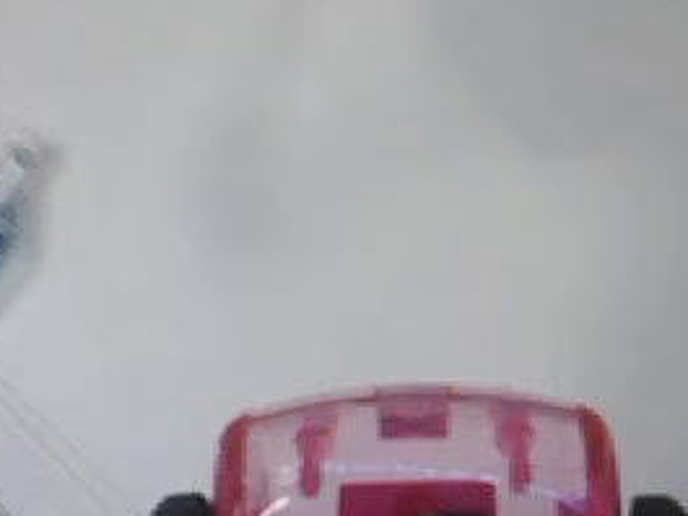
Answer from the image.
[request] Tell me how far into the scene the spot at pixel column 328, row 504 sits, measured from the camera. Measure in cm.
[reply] Looks like 11.5 cm.
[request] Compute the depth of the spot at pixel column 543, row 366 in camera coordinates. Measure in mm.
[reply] Close to 236 mm.
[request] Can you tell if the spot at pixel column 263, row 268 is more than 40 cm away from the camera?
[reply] No
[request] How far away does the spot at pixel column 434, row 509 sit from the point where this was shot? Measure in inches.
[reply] About 4.5 in.
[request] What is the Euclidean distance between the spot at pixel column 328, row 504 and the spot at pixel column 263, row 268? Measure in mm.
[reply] About 136 mm.
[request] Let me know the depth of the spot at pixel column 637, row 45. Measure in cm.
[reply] Around 22.3 cm.
